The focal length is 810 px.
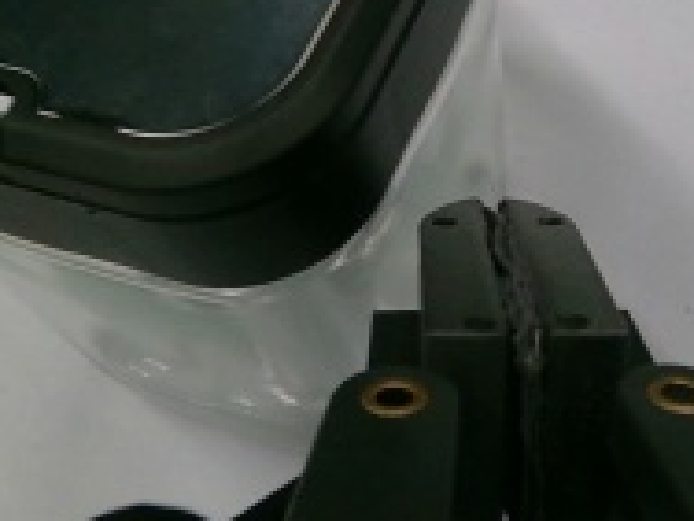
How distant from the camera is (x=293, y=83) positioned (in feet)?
0.29

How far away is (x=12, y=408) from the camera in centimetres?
16.5

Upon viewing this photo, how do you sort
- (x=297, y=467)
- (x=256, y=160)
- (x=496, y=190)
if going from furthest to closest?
1. (x=496, y=190)
2. (x=297, y=467)
3. (x=256, y=160)

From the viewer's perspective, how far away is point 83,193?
9.2 cm

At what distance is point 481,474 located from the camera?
2.95 inches

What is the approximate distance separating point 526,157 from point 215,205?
9.9 cm

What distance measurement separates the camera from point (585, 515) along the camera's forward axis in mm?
73

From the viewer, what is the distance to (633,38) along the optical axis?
0.18 meters

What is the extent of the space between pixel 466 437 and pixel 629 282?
0.09 metres

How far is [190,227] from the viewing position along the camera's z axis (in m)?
0.09

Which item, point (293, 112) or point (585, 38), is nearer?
point (293, 112)

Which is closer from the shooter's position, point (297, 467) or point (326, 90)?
point (326, 90)

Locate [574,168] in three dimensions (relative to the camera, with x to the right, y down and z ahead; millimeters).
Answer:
(49, -20, 167)

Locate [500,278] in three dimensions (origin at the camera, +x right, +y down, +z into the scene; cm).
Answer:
(1.7, 0.2, 8.5)

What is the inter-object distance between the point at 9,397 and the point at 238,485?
52 millimetres

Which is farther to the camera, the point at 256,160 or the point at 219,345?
the point at 219,345

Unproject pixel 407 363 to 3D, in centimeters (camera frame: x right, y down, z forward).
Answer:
(0.7, 1.1, 8.5)

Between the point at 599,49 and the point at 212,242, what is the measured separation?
12.5 cm

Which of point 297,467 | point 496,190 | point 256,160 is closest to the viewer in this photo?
point 256,160

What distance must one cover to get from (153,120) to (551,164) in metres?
0.10

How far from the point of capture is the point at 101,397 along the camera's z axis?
162 mm

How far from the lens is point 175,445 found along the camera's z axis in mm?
154
